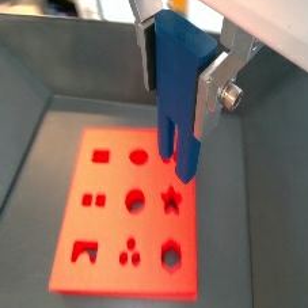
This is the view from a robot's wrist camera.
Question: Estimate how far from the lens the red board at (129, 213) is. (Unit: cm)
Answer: 37.1

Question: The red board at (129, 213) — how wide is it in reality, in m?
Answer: 0.230

